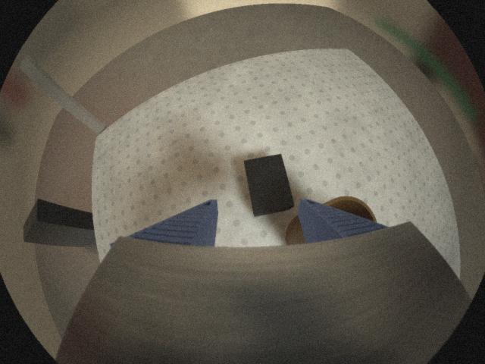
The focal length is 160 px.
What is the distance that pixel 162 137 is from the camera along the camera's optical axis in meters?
0.263

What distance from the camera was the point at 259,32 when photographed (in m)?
1.535

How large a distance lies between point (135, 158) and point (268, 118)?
9.95 inches

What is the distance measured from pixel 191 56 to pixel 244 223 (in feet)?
6.879

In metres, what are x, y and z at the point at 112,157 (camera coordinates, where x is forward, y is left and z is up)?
(0.269, 0.284, 0.054)

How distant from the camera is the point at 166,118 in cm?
27.6

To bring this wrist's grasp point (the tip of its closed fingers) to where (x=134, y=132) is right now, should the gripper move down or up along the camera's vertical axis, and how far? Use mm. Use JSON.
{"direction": "up", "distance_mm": 119}

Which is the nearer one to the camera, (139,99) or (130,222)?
(130,222)

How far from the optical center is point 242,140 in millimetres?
241

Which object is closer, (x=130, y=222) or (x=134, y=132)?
(x=130, y=222)

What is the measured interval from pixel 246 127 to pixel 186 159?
4.26 inches

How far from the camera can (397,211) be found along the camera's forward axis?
0.179 meters

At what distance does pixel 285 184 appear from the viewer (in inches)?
7.00

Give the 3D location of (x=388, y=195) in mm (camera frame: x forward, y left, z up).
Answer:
(189, -243, -23)

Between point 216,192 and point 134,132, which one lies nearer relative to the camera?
point 216,192

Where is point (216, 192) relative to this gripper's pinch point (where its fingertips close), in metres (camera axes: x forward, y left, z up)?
(0.137, 0.044, -0.001)

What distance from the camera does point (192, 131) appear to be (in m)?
0.257

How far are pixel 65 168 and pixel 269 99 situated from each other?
2719mm

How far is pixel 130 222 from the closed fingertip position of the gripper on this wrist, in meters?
0.248

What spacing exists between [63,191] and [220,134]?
245.4 centimetres

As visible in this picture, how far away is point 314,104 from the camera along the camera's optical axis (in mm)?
250

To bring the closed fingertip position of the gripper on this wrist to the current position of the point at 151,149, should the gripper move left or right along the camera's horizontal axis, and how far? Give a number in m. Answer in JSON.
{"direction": "left", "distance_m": 0.174}

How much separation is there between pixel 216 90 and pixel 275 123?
0.144m

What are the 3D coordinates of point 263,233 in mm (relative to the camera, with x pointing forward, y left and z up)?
(200, -27, -66)

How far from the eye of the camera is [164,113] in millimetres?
280
